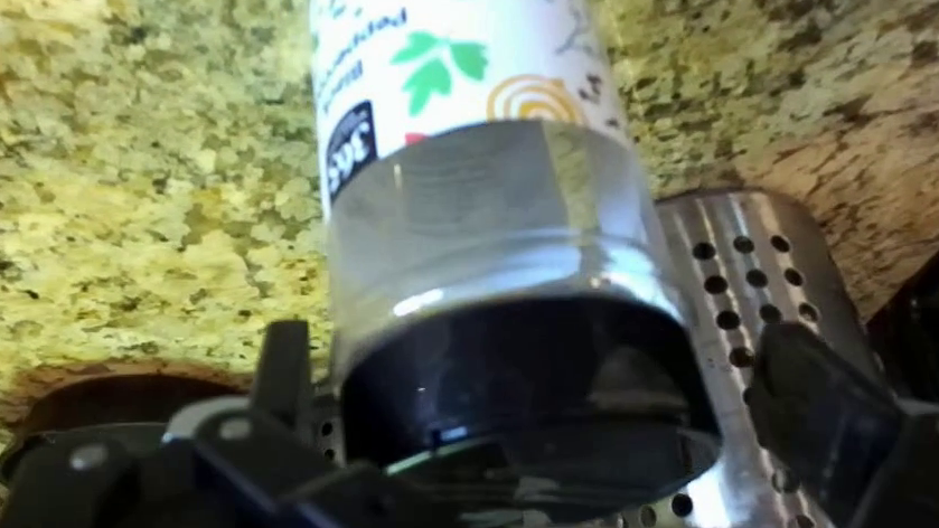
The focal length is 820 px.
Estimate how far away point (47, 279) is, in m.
0.347
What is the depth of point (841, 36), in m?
0.268
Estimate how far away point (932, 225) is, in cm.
38.0
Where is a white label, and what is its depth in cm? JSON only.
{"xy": [450, 20], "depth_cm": 16.0}
